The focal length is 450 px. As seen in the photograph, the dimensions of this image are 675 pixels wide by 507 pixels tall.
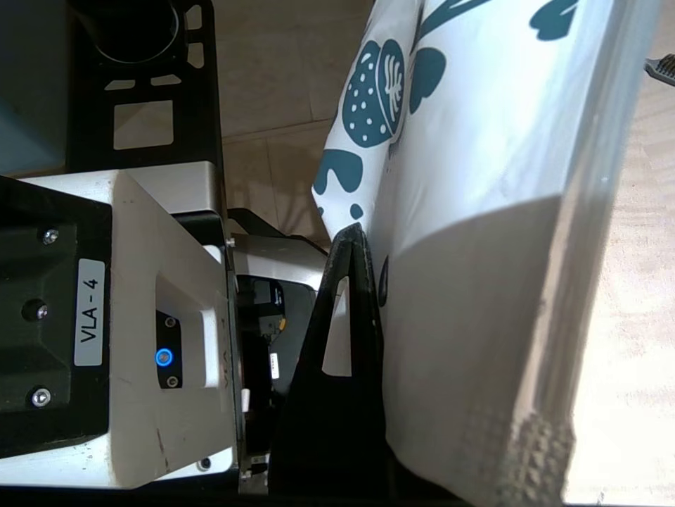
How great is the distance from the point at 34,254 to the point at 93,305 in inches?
1.12

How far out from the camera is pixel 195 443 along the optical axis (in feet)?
0.902

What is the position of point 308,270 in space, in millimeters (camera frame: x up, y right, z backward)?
(-29, -53, -801)

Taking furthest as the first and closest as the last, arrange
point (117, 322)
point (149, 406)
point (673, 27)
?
point (673, 27) > point (149, 406) > point (117, 322)

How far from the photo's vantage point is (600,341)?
0.842 feet

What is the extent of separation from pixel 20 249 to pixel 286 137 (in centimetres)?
105.0

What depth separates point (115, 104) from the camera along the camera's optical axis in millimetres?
471

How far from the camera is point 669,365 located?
0.252 m

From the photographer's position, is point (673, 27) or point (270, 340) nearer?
point (673, 27)

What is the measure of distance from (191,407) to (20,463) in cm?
12.1

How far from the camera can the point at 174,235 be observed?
0.907 ft

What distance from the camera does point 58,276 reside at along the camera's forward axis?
165 millimetres

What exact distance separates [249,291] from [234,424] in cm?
44.7

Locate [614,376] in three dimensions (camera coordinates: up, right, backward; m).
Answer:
(-0.068, 0.153, -0.252)

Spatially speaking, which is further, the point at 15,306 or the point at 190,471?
the point at 190,471

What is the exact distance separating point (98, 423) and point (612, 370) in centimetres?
25.5

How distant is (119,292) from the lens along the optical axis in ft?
0.612

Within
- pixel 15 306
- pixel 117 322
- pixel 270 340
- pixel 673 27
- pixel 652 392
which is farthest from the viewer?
pixel 270 340

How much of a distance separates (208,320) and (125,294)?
18.1cm

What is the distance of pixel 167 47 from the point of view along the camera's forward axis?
0.463 metres

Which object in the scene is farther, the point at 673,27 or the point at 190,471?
the point at 190,471

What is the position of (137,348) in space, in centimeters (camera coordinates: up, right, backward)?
(-4.2, -8.9, -19.8)

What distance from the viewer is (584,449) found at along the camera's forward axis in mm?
242
